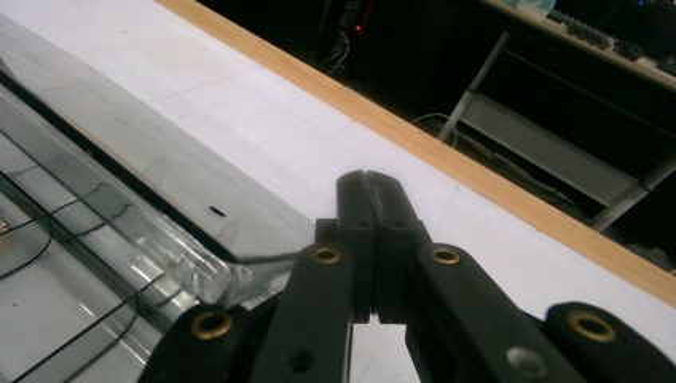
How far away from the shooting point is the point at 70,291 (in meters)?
0.156

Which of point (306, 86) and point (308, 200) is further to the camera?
point (306, 86)

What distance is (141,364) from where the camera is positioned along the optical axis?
0.143 m

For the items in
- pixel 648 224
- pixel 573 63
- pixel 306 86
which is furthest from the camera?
pixel 648 224

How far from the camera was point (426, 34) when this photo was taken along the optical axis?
1480 mm

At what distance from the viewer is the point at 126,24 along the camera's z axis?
0.354 meters

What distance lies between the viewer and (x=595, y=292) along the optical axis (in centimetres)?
27.0

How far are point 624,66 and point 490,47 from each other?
0.626m

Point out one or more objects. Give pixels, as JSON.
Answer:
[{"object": "lid", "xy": [120, 152]}]

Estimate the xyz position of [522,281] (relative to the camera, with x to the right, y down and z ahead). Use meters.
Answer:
(0.137, 0.066, 0.255)

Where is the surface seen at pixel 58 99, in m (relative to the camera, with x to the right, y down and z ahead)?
(-0.198, -0.066, 0.244)

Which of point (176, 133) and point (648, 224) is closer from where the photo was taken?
point (176, 133)

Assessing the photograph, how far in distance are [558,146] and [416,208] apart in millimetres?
1407

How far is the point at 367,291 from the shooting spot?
3.30 inches

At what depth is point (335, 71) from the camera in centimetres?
186.9

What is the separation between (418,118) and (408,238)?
5.468 feet

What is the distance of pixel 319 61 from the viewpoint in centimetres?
175.9

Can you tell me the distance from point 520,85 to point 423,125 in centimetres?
46.5
